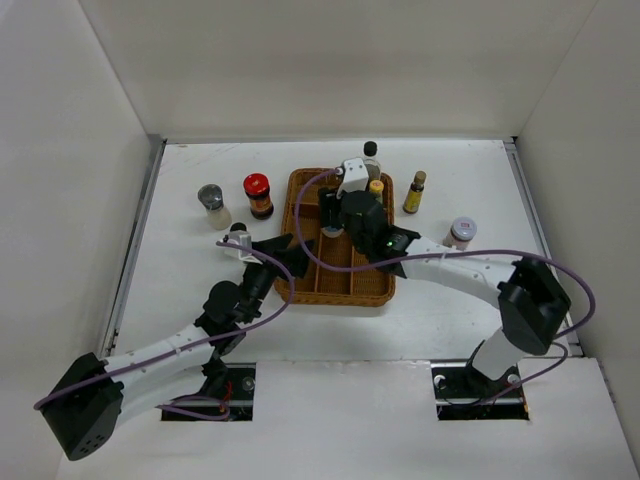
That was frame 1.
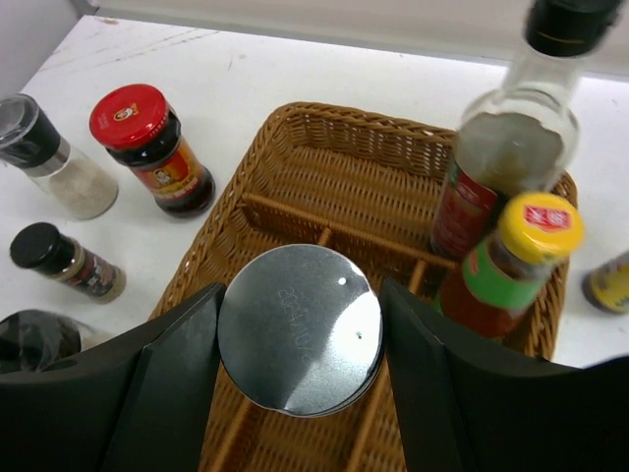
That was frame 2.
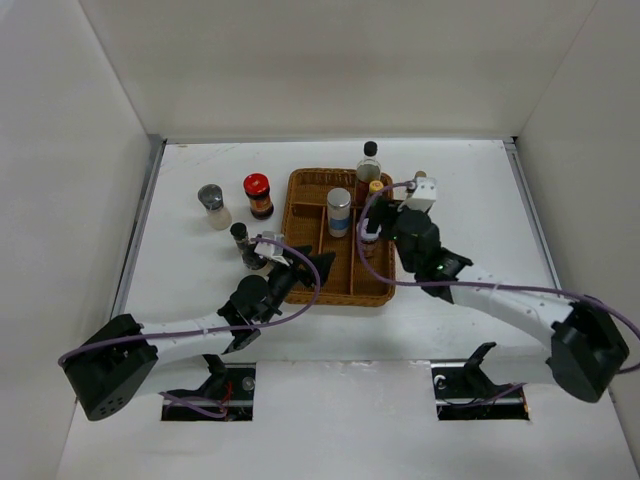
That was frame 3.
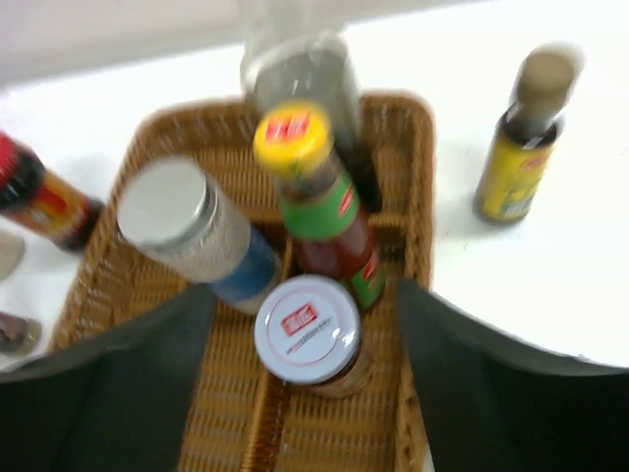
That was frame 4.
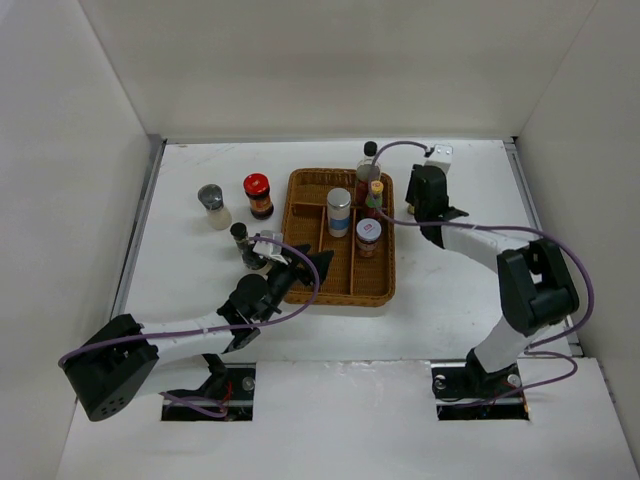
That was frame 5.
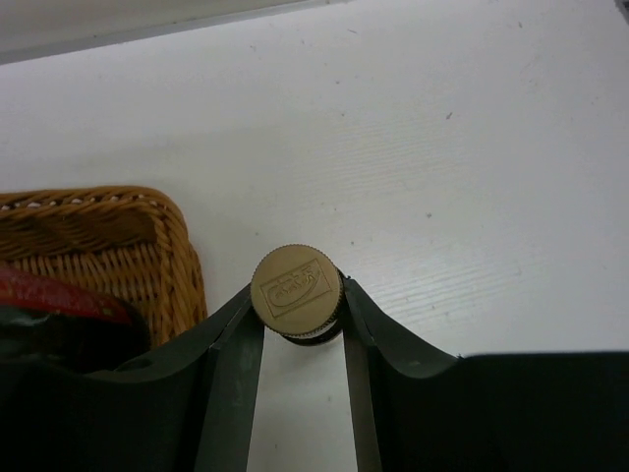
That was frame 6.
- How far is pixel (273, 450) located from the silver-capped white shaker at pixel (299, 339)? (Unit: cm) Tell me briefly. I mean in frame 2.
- Best guess: 23.6 cm.
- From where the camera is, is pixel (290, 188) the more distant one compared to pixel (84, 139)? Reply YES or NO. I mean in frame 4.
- NO.
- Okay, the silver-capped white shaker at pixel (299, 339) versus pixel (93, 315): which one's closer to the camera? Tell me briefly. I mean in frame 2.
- The silver-capped white shaker at pixel (299, 339) is nearer.
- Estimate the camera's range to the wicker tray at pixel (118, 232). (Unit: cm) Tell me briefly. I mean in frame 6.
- Roughly 25.8 cm from the viewpoint.
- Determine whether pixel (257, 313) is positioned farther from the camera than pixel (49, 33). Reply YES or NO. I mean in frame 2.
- NO.
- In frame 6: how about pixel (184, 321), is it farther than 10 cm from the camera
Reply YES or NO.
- YES.
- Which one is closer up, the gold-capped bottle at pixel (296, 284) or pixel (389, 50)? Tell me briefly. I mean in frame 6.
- The nearer one is the gold-capped bottle at pixel (296, 284).
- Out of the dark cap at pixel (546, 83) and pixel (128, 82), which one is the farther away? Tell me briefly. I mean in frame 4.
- It's pixel (128, 82).
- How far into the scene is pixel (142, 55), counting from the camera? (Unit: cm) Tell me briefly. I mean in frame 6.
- Around 33.9 cm.
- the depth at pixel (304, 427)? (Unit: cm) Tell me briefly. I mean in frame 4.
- Depth: 28.9 cm.
